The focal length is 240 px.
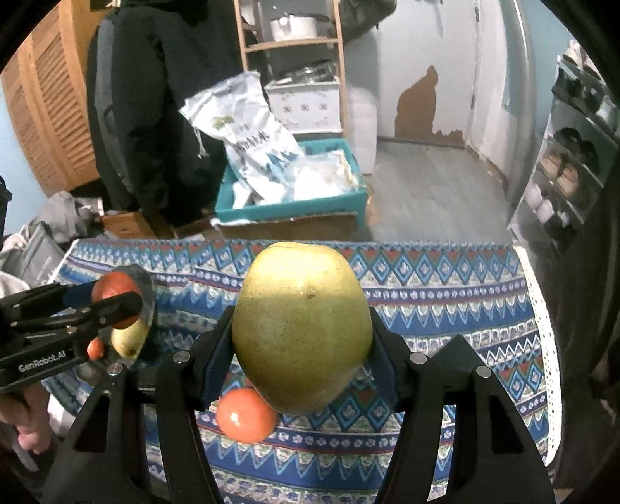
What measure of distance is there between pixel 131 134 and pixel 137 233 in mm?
578

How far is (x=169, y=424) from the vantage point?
43mm

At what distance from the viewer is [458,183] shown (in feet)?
3.520

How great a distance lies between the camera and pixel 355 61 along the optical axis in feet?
2.370

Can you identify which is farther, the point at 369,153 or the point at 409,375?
the point at 369,153

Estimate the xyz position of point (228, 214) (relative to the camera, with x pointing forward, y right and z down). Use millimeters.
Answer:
(521, -161, -81)

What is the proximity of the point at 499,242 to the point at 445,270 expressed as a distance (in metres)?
0.813

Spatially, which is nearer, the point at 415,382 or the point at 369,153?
the point at 415,382

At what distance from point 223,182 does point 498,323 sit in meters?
0.654

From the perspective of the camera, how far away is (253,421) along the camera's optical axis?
19.2cm

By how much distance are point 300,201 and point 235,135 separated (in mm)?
217

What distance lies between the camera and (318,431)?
0.219 m

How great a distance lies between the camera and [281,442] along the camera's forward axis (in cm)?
21.2

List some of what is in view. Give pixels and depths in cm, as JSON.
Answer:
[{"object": "large yellow-green pear", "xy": [302, 330], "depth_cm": 7.5}]

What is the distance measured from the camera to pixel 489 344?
0.242m

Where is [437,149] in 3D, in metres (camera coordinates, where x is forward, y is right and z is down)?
(1.336, 0.945, -0.695)

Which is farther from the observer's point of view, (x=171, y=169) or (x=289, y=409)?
(x=171, y=169)

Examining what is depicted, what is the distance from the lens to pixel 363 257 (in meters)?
0.353
